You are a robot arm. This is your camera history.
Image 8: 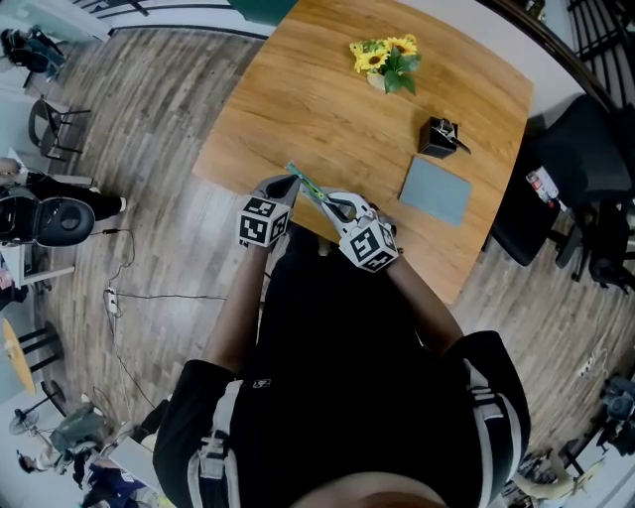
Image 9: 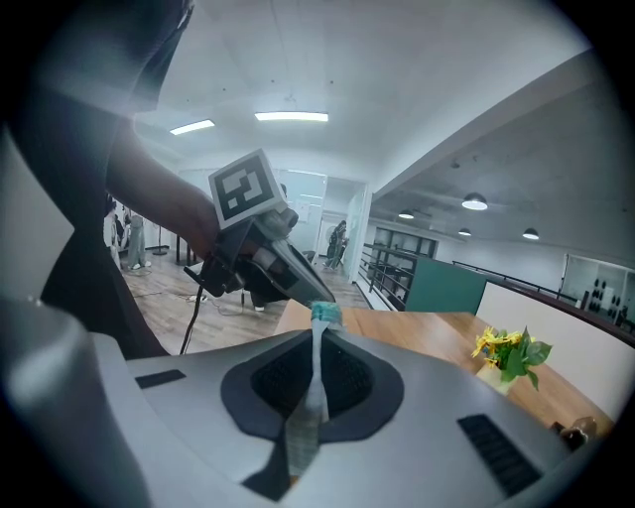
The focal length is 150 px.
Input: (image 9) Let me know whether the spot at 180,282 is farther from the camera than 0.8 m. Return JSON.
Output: {"answer": true}
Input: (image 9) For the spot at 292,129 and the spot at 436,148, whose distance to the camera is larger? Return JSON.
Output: {"answer": "spot at 292,129"}
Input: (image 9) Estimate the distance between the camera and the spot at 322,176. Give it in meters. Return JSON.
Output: {"answer_m": 3.03}
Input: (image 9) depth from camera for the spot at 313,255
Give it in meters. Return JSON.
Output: {"answer_m": 2.96}
